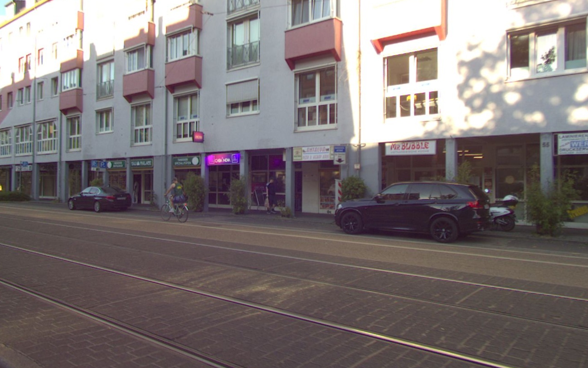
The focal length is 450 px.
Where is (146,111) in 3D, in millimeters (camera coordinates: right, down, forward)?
(-8795, -4177, 26131)

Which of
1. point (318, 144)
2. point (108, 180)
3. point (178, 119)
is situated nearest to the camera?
point (318, 144)

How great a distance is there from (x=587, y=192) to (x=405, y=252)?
10122mm

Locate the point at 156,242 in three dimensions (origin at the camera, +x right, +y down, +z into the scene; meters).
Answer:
(-4.54, 1.86, 14.62)

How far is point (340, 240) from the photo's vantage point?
50.0 ft

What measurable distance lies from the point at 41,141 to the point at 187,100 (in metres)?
18.1

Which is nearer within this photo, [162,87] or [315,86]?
[315,86]

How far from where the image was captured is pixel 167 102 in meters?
25.2

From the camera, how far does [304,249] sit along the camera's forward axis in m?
13.8

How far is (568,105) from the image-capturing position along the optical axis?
14.1 metres

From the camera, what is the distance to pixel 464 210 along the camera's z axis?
13.2 meters

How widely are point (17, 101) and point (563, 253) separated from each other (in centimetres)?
4083

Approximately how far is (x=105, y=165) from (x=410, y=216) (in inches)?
865

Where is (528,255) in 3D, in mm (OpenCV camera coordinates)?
(6543, 1941, 13502)

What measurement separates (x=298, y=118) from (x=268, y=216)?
16.3 feet

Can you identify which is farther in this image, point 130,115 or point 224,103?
point 130,115

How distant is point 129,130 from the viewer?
27.3 meters

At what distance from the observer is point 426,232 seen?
13.6 m

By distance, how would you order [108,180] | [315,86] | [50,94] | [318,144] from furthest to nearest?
[50,94]
[108,180]
[315,86]
[318,144]

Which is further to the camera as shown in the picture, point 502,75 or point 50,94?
point 50,94

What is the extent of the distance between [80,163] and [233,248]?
22.3m

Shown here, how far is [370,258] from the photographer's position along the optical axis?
1194 centimetres

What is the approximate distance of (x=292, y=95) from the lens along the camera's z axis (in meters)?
19.9
